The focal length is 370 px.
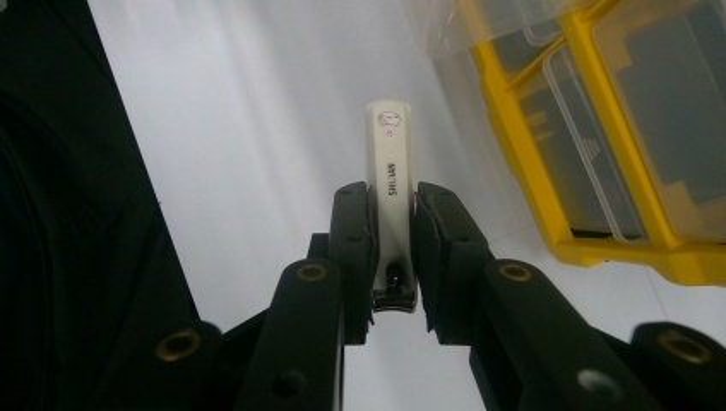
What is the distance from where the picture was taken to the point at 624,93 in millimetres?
177

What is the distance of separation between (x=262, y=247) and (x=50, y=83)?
269 millimetres

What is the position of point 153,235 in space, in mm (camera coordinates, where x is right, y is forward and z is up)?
(-203, 361, -30)

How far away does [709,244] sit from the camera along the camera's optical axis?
16.1 centimetres

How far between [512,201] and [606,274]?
0.313 ft

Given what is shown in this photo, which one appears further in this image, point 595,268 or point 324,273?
point 595,268

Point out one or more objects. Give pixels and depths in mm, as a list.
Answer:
- white nail clipper (389, 184): 100 mm

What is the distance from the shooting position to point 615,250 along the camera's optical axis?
0.209 meters

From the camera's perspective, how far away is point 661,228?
0.177 metres

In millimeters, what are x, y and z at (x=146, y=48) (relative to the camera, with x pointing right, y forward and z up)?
(-177, 302, 128)

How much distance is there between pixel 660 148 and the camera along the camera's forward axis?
170 millimetres

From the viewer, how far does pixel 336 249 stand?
3.07 inches

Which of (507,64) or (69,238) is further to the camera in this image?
(69,238)

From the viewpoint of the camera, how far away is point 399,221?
99mm

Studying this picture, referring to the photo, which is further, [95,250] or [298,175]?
[95,250]

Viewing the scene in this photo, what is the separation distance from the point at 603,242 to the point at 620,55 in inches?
4.35

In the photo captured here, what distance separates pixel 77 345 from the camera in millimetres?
339

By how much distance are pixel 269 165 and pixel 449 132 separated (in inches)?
5.82
